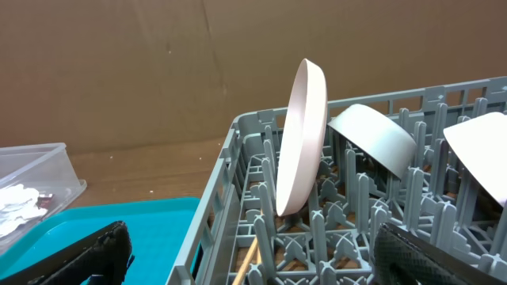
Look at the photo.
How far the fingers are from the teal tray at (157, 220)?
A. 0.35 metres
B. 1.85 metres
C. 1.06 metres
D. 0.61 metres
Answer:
A
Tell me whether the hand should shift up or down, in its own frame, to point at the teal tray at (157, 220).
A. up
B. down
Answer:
B
